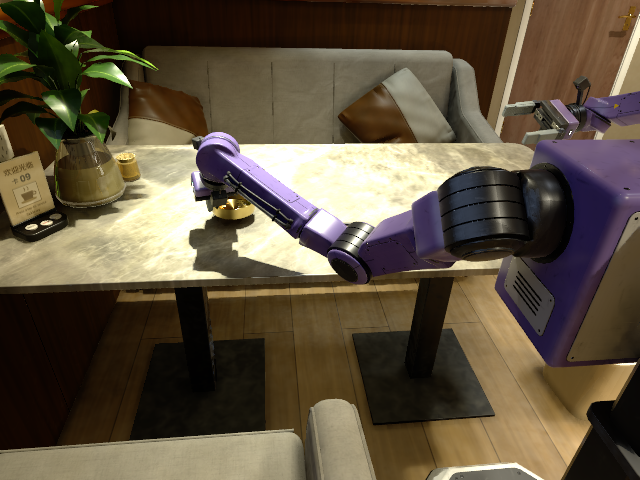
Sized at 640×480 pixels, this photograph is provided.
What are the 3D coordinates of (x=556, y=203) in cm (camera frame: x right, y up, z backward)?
(26.9, 4.1, -51.9)

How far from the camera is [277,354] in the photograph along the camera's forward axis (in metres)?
1.749

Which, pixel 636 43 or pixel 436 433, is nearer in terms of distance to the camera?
pixel 436 433

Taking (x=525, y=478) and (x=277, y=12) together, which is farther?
(x=277, y=12)

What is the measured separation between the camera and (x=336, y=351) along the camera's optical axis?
1773mm

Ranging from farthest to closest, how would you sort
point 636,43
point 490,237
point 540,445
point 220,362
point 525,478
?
point 636,43, point 220,362, point 540,445, point 525,478, point 490,237

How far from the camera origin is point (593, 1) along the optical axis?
119.78 inches

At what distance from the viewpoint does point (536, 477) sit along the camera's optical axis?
3.627 feet

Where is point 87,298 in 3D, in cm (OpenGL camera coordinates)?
(-85.3, -21.5, -167.4)

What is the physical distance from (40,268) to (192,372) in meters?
0.721

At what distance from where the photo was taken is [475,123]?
201.3 centimetres

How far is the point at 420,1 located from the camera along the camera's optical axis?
2.146m

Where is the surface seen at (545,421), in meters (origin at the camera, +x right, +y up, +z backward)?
(0.758, -0.610, -1.533)

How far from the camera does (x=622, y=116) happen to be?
3.349ft

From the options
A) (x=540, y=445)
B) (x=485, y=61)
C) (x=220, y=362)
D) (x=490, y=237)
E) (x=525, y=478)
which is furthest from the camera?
(x=485, y=61)

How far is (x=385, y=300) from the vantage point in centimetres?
204.6

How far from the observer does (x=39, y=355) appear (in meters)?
1.319

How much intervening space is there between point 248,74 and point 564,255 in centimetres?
183.0

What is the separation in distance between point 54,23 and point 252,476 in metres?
1.092

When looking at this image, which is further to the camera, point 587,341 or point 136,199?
point 136,199

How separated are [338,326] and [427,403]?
0.484m

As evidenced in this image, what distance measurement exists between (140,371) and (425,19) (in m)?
2.012

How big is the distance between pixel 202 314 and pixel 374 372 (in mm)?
677
